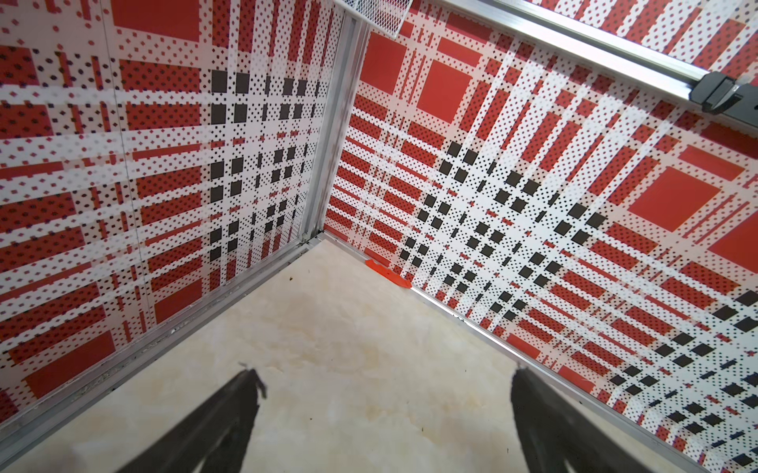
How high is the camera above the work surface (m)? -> The camera is at 0.359 metres.
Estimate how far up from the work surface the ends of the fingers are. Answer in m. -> The drop is 0.270 metres.
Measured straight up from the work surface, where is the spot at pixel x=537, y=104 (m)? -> It's 0.371 metres up.
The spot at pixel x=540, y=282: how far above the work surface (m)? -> Its height is 0.128 metres.
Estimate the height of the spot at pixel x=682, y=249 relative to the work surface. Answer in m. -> Its height is 0.286 metres.
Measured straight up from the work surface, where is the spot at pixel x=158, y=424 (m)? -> It's 0.000 metres up.
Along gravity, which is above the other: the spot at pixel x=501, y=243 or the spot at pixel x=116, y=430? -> The spot at pixel x=501, y=243 is higher.
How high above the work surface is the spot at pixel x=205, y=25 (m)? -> Its height is 0.315 metres.
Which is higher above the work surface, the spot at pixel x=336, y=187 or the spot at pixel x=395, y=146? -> The spot at pixel x=395, y=146 is higher.
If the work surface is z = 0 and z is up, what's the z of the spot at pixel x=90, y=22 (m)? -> Its height is 0.299 metres.
